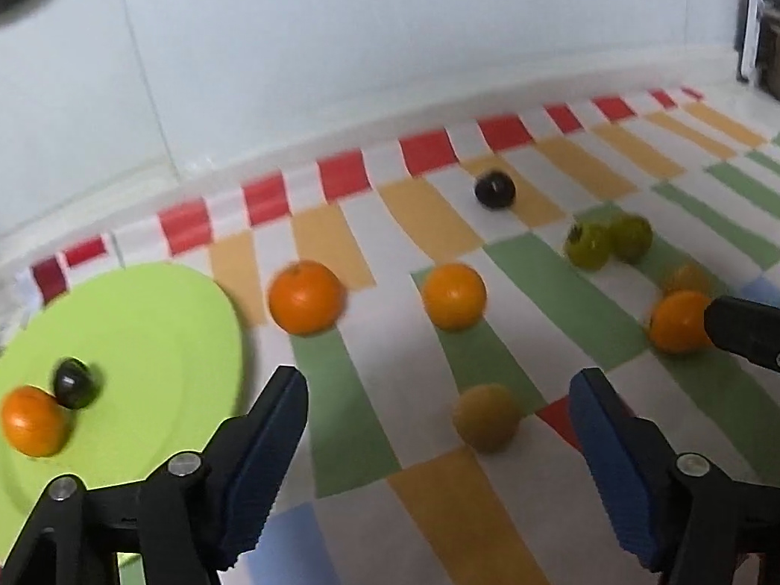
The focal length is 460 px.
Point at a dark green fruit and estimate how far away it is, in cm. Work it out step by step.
Position in the image: (590, 245)
Edge pixels: (587, 223), (587, 270)
Apparent span = 270 - 223 = 47 px
Actual span ~ 2.7 cm
Depth = focal length * actual span / apparent span = 460 * 2.7 / 47 = 26.4 cm
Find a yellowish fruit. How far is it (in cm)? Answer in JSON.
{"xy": [486, 417], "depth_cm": 17.0}
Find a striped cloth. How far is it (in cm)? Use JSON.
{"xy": [415, 575], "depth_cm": 13.7}
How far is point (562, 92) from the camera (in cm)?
42.3
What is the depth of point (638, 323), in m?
0.222
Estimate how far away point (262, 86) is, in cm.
32.1
